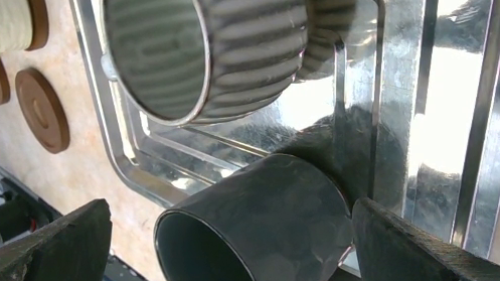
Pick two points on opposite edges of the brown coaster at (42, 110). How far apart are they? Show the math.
Actual size ≈ 10.5 cm
Edge pixels: (23, 71), (62, 150)
Size in the image = √((62 - 23)² + (150 - 71)²) = 88 px
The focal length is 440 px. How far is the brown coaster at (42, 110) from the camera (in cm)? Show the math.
Distance = focal length × actual size / size in the image = 440 × 10.5 / 88 = 52.5 cm
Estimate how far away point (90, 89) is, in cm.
41.3
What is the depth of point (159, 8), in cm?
23.9
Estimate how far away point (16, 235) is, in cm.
72.6
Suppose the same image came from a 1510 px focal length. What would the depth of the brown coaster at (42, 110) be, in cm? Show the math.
Distance = focal length × actual size / size in the image = 1510 × 10.5 / 88 = 180.2 cm
